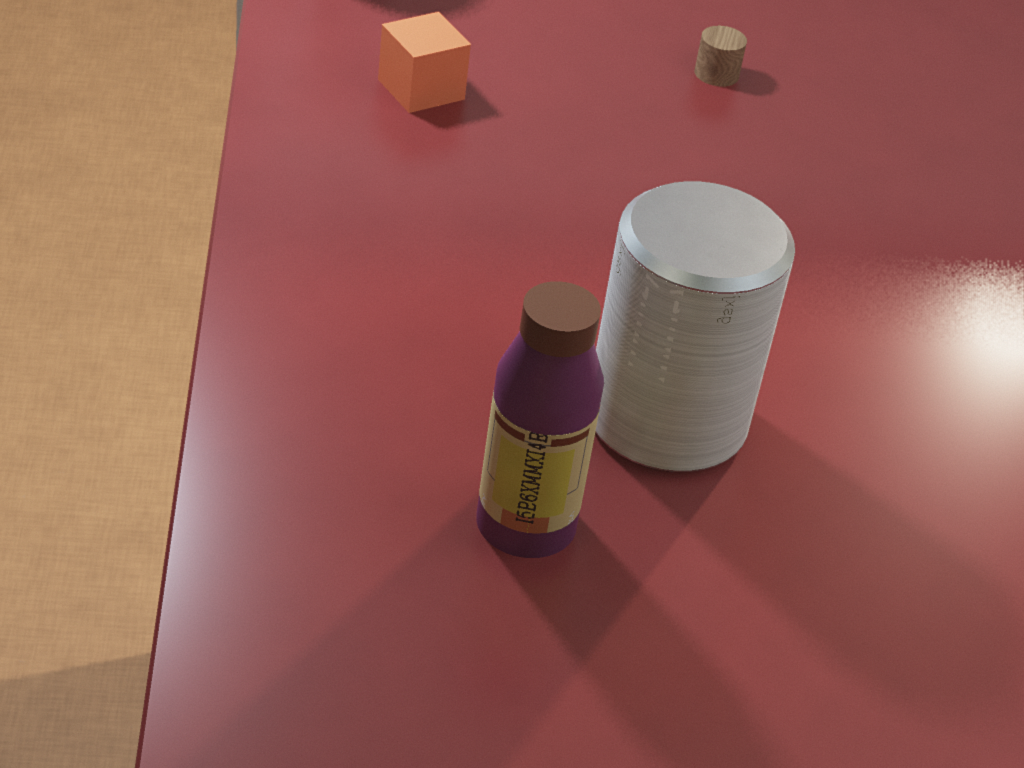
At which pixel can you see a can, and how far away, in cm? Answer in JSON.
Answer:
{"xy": [689, 323], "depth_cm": 78.5}

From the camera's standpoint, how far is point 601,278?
37.15 inches

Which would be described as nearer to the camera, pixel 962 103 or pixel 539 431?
pixel 539 431

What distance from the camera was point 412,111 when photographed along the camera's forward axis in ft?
3.39

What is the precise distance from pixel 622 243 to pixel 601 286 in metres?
0.15

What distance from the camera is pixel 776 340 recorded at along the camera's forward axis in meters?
0.92

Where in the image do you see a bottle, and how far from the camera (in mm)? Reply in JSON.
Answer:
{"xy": [542, 424], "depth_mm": 747}

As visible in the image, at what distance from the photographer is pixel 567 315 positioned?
2.399 feet

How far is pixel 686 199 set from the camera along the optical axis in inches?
31.95

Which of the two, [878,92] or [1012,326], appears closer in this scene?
[1012,326]

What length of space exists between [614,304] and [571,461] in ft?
0.27

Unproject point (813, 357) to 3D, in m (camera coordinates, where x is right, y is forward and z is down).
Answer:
(0.144, 0.916, -0.013)

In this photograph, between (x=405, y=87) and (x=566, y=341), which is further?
(x=405, y=87)

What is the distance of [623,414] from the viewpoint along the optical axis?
0.83 m

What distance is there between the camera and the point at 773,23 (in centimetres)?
114.6

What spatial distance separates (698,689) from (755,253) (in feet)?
0.59

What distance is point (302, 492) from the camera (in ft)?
2.66

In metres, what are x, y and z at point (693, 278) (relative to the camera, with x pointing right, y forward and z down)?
(0.073, 0.773, -0.043)

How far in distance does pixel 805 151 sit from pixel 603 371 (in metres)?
0.27
